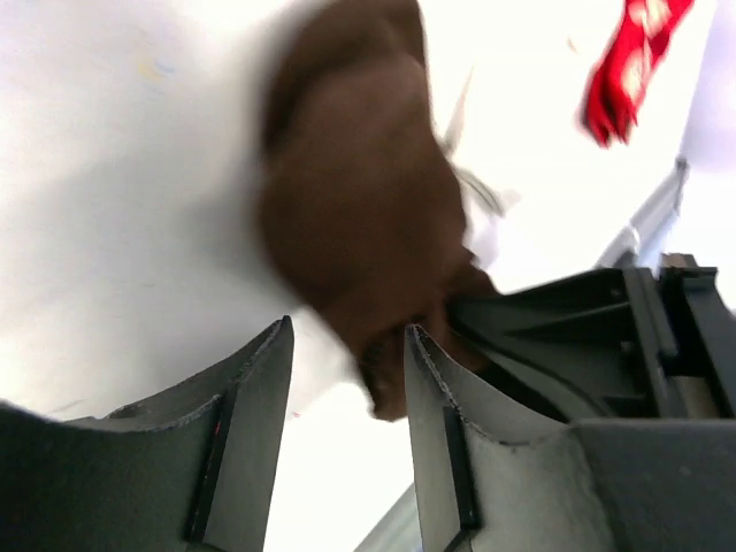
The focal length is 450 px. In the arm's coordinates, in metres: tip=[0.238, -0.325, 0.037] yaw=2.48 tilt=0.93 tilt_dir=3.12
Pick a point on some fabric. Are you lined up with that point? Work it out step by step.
Fabric: at (361, 217)
Going straight down, the gripper lands at: (307, 312)
Offset right in the picture ≈ 0.018 m
Offset up in the picture ≈ 0.033 m
Picture right, in the arm's axes = (cos(yaw), sin(yaw)) = (cos(2.48), sin(2.48)) = (-0.789, 0.614)
Picture up, in the arm's axes = (-sin(yaw), cos(yaw)) = (-0.614, -0.789)
Move = offset right × picture right + offset up × picture up = 0.018 × (-0.789, 0.614) + 0.033 × (-0.614, -0.789) = (-0.034, -0.015) m
Goal = tip + move = (0.238, -0.325) + (-0.034, -0.015) = (0.204, -0.340) m
Distance to move = √((-0.034)² + (-0.015)²) = 0.037 m
Lined up (within 0.02 m)? 0.037 ≥ 0.02, so no
